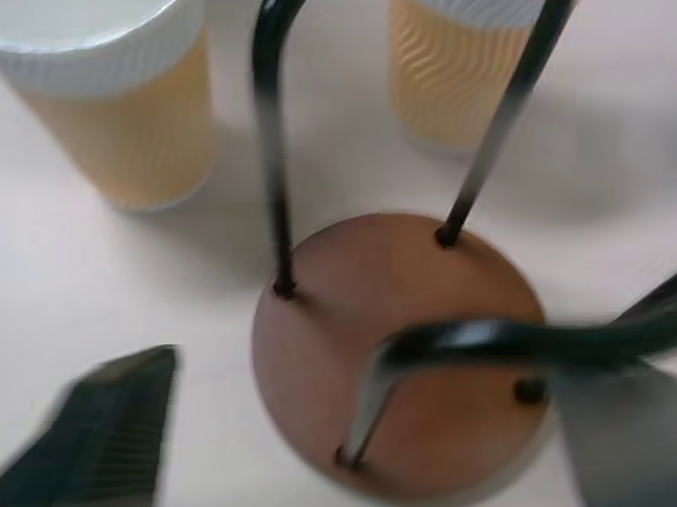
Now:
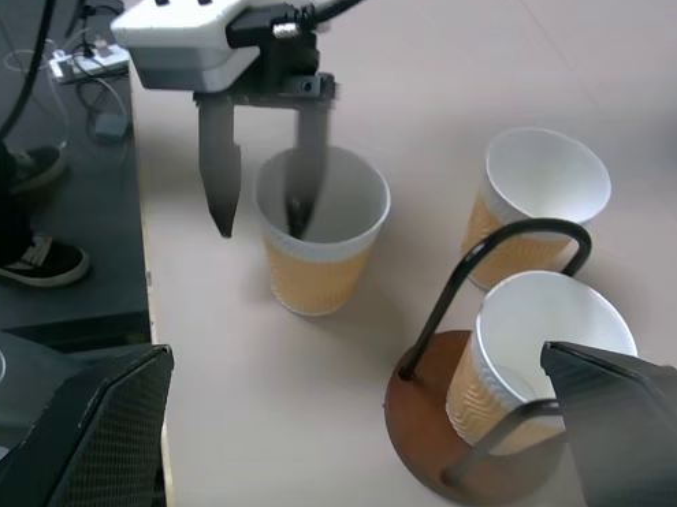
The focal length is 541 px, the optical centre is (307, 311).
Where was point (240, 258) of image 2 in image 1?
[45, 136]
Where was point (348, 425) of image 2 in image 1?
[193, 377]
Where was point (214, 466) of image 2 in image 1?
out of view
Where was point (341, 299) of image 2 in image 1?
[185, 180]
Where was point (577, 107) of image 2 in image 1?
out of view
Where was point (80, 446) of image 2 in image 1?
on the gripper
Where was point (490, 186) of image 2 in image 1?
out of view
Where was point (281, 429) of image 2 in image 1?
hidden
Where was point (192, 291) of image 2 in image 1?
out of view
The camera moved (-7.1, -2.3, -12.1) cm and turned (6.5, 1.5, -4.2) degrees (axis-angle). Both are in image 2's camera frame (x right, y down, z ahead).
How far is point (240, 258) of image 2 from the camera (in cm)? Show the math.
Match in image 1: (45, 136)
Lens distortion: small
Corrected for the turn = (45, 136) rotated by (-6.5, -1.5, 4.2) degrees = (47, 181)
Shift in x = 47 - 240 = -193 px
Pixels from centre = 47 - 307 = -260 px
Depth = (focal length * move right - pixels from centre * move ahead) / shift = (541 * (-7.1) - (-260) * (-12.1)) / (-193) = (-3841.1 - 3146) / (-193) = -6987.1 / (-193) = 36.2 cm
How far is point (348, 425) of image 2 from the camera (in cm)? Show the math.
Match in image 1: (193, 377)
Lens distortion: small
Corrected for the turn = (193, 377) rotated by (-6.5, -1.5, 4.2) degrees = (169, 432)
Shift in x = 169 - 348 = -179 px
Pixels from centre = 169 - 307 = -138 px
Depth = (focal length * move right - pixels from centre * move ahead) / shift = (541 * (-7.1) - (-138) * (-12.1)) / (-179) = (-3841.1 - 1669.8) / (-179) = -5510.9 / (-179) = 30.8 cm
